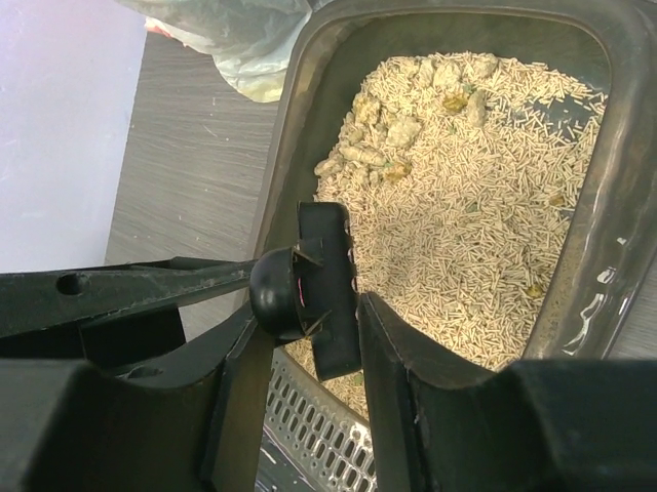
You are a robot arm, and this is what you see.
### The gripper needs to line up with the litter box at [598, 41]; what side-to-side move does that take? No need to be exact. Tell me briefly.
It's 12 cm to the right.

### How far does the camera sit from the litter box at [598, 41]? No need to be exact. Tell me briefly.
About 17 cm.

